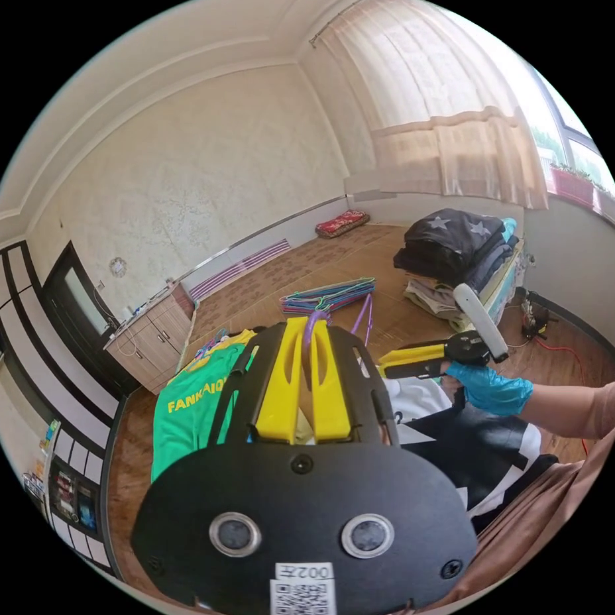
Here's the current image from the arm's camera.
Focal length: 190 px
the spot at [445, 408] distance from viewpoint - 360mm
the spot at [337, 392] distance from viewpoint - 73mm
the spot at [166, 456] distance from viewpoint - 464mm
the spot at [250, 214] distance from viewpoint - 2276mm
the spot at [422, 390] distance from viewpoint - 436mm
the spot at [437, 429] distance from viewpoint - 300mm
